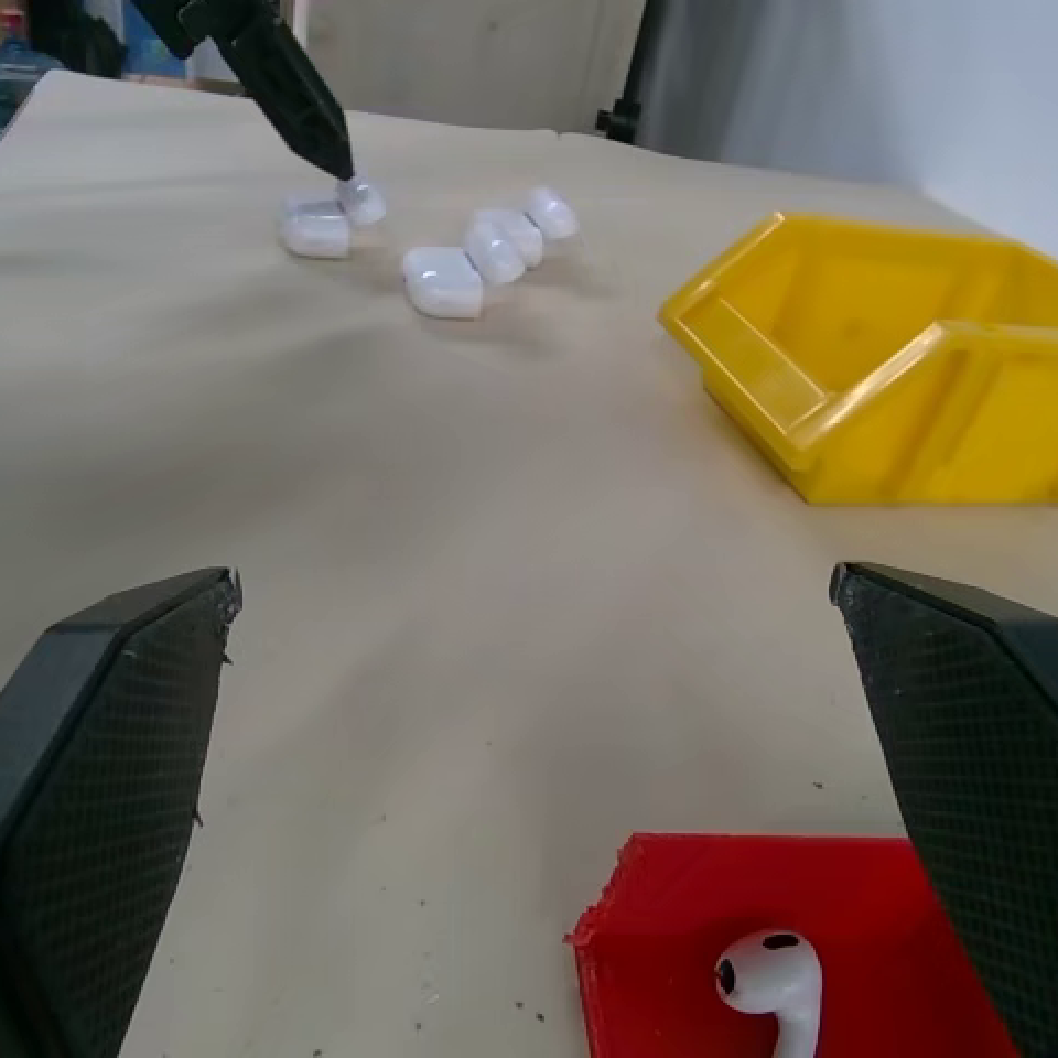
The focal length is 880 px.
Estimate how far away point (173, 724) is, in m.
0.082
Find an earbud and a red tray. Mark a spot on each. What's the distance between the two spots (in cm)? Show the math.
Earbud: pixel (765, 970), depth ≈ 15.0 cm
Red tray: pixel (649, 913), depth ≈ 15.7 cm
Gap in the image plane ≈ 2.0 cm
Depth gap = 15.7 - 15.0 = 0.7 cm
Total distance = √(gap in the image plane² + depth gap²) = √(2.0² + 0.7²) = 2.1 cm
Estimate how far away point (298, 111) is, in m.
0.349
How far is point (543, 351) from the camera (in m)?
0.384
